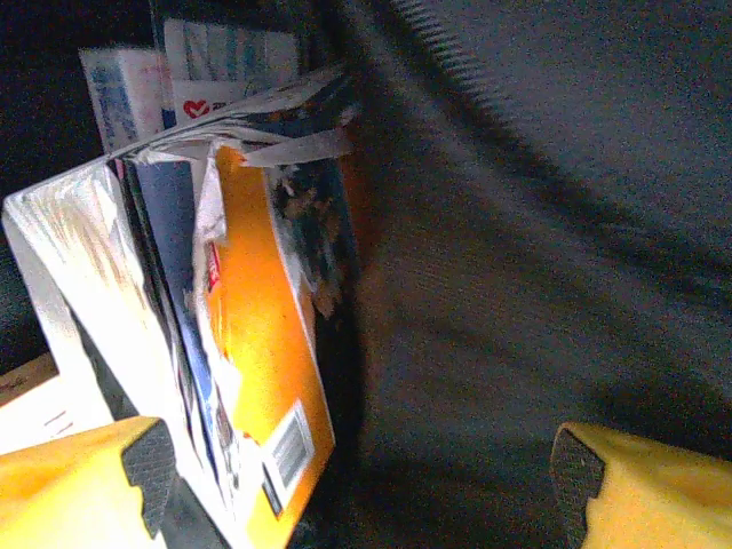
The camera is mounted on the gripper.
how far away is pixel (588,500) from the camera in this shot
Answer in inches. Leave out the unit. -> 3.2
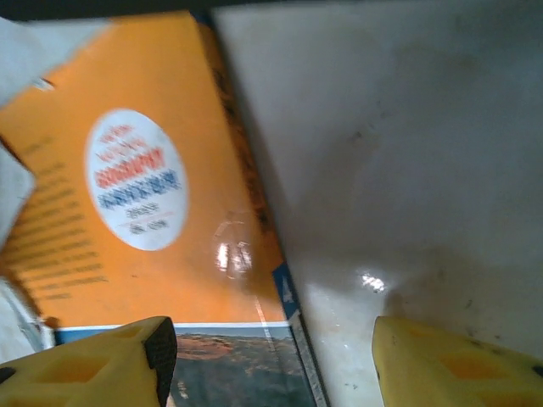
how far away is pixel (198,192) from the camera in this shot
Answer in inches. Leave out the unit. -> 4.1
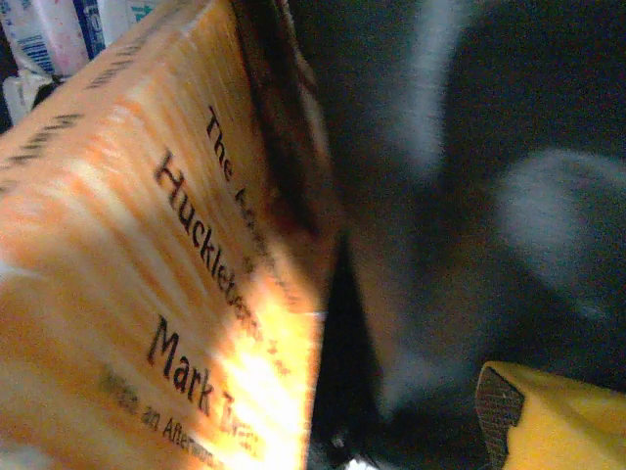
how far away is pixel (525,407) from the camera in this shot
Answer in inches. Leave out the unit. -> 3.0
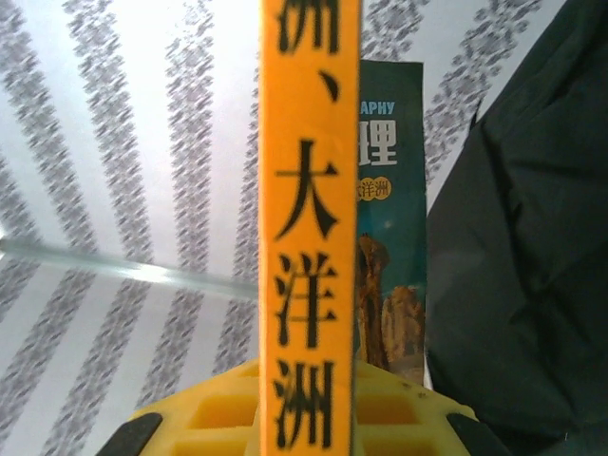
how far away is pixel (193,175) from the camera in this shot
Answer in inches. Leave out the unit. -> 28.3
